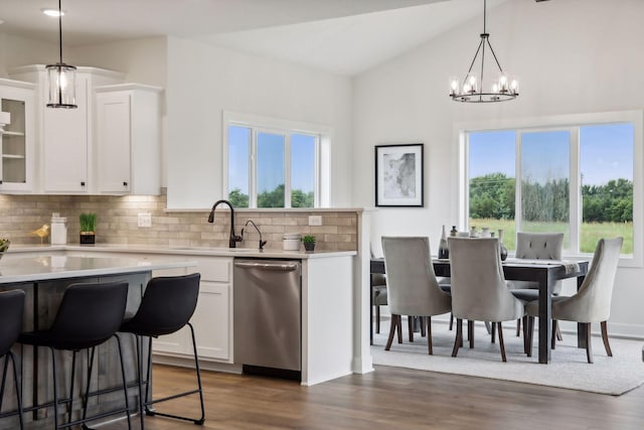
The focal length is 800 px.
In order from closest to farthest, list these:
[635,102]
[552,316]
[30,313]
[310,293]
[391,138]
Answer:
[30,313], [310,293], [552,316], [635,102], [391,138]

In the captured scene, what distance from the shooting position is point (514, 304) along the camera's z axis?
625 cm

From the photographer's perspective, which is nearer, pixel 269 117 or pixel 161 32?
pixel 161 32

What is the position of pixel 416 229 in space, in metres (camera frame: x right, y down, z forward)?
(1.03, 0.15, 8.78)

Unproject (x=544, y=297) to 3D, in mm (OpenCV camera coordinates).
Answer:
(1732, 641, 6211)

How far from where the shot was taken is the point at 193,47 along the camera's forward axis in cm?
711

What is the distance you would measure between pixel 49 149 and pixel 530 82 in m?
4.67

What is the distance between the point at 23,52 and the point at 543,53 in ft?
16.2

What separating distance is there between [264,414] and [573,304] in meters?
2.89

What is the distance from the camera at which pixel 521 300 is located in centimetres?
656

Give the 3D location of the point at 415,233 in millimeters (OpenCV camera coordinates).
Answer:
(1026, 200, 8805)

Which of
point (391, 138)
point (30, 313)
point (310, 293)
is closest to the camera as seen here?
point (30, 313)

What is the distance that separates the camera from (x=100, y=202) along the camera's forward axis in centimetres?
725

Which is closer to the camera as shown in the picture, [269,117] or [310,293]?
[310,293]

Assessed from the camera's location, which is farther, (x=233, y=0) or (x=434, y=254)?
(x=434, y=254)

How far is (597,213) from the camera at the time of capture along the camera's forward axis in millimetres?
7910

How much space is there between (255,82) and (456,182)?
2403 millimetres

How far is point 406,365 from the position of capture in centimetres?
611

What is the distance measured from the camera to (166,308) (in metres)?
4.14

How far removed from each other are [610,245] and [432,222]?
2.64m

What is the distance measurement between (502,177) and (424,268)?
2317 millimetres

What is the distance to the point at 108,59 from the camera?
7168 millimetres

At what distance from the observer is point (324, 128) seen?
884 centimetres
